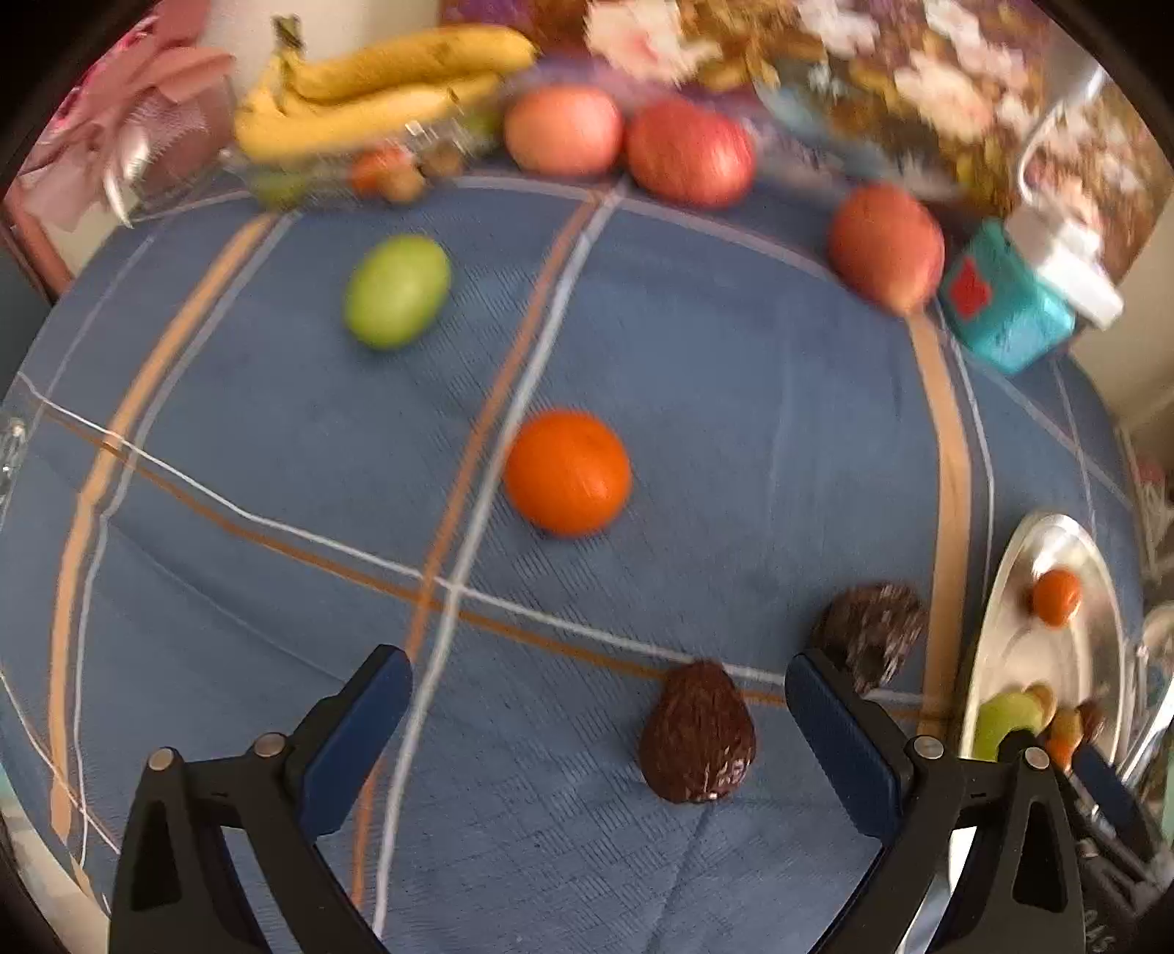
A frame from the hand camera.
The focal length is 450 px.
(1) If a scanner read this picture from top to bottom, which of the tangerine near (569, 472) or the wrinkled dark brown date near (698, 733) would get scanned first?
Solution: the tangerine
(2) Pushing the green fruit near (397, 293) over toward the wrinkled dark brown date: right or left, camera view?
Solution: right
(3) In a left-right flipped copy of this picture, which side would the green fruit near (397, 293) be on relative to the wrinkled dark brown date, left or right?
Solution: right
